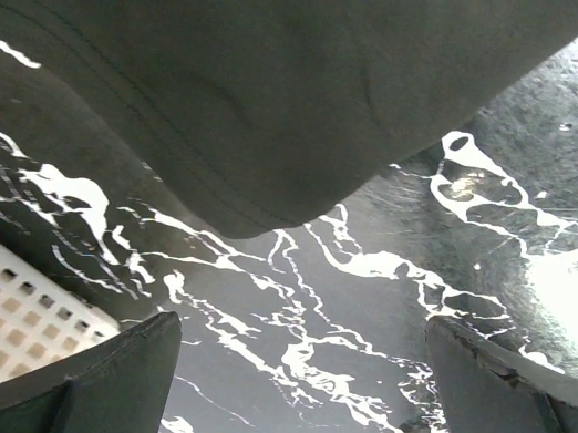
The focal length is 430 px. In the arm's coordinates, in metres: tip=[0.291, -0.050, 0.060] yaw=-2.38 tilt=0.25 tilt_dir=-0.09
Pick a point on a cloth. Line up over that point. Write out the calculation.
Cloth: at (266, 107)
Spot straight below the gripper: (324, 240)
Error right in the image ~ -0.018 m
Error up in the image ~ 0.064 m
Image right, in the arm's axes = (cos(yaw), sin(yaw)) = (cos(-2.38), sin(-2.38)) = (-0.724, -0.690)
Image up, in the arm's axes = (-sin(yaw), cos(yaw)) = (0.690, -0.724)
Move = error right * image right + error up * image up = -0.018 * (-0.724, -0.690) + 0.064 * (0.690, -0.724) = (0.057, -0.034) m
Target = tip + move = (0.291, -0.050) + (0.057, -0.034) = (0.348, -0.084) m
Distance to move = sqrt(0.057**2 + (-0.034)**2) = 0.066 m
Already lined up (within 0.02 m)? 0.066 >= 0.02, so no
